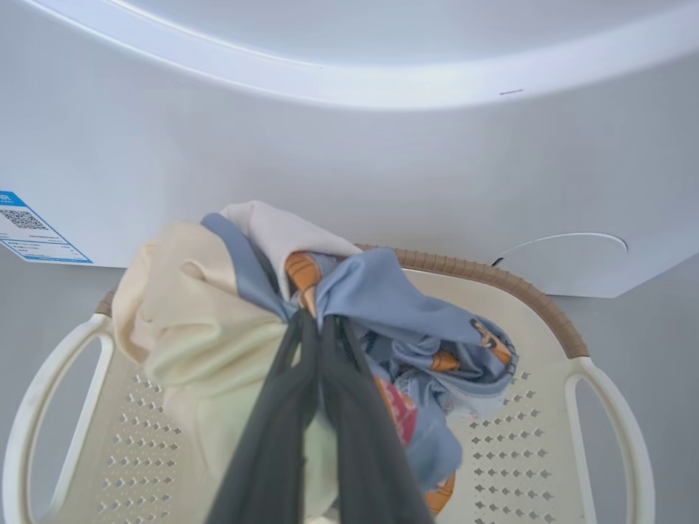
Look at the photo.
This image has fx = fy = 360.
(1) Estimate the distance from the camera to the basket seen at 523,290. No need to be exact. Tell me briefly.
Solution: 211 mm.
(2) How far is the surface at 616,404 from me, looking through this camera? No need to be exact. Tell me briefly.
Solution: The surface at 616,404 sits about 182 mm away.
(3) How far is the basket seen at 523,290 to the surface at 421,154? No need to be exact. Tell me briefly.
Solution: They're about 99 mm apart.
(4) Depth reading at the surface at 485,276? No need to be exact. Tell me briefly.
Solution: I'd estimate 215 mm.
(5) Guess how far the surface at 13,242 is from the lens. No need to be exact. Tell me briefly.
Solution: I'd estimate 259 mm.
(6) What is the depth value of the surface at 676,204? No need to be exact. Tell me briefly.
Solution: Roughly 218 mm from the viewpoint.
(7) The surface at 640,306 and the surface at 596,191: which one is nearer to the camera? Tell me briefly.
Solution: The surface at 596,191.
